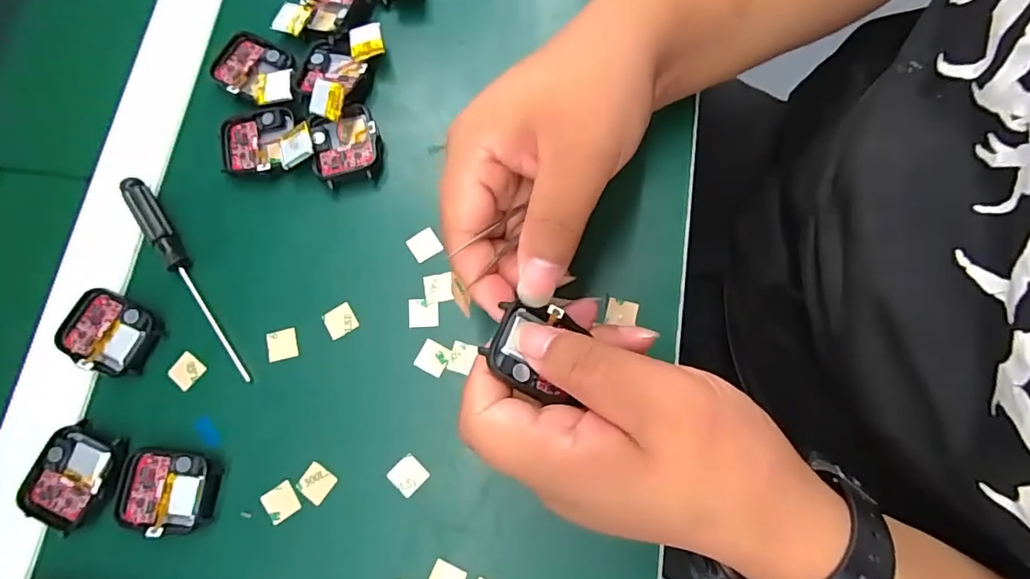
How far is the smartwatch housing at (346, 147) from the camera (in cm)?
28.8
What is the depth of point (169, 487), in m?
0.243
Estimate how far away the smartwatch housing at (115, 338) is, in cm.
26.7
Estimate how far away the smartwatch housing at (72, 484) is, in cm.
25.0
